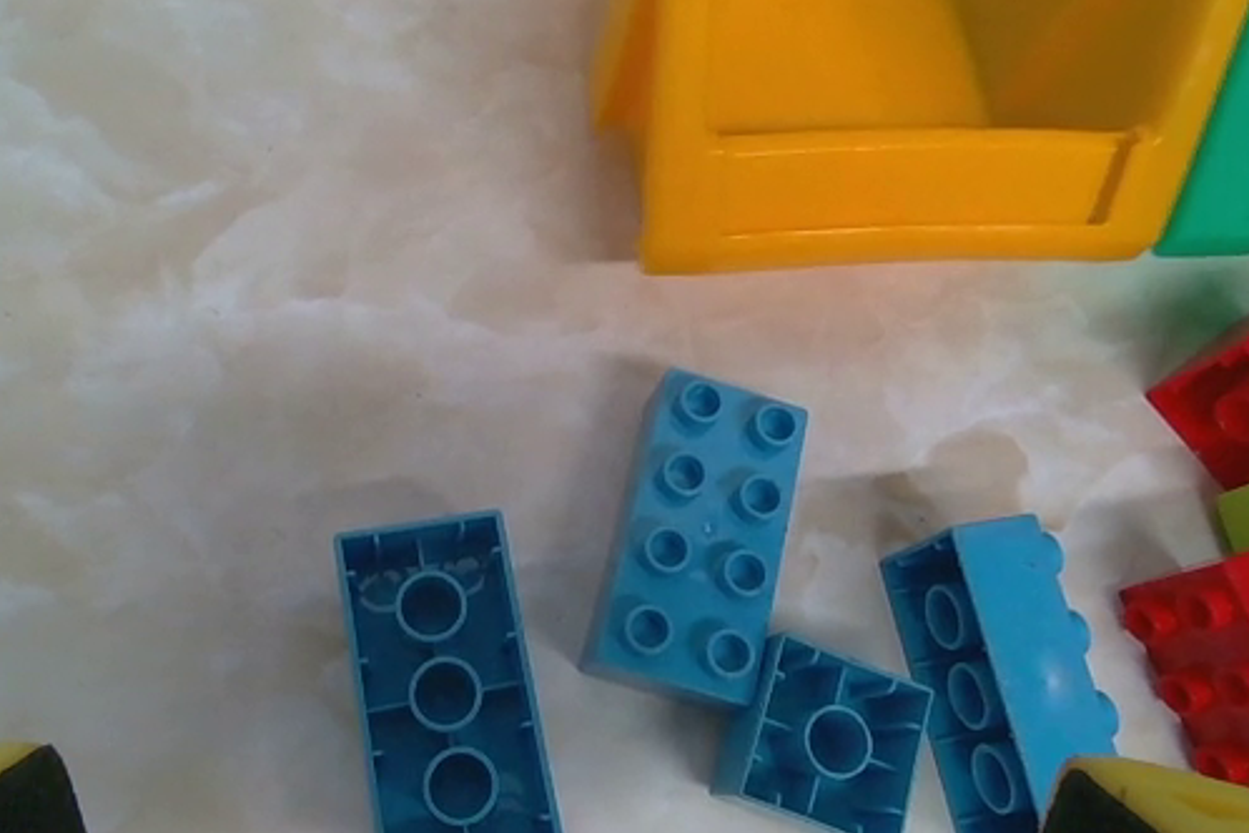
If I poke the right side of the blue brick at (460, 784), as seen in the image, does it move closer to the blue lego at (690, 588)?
no

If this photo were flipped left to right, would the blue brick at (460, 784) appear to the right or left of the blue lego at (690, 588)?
right

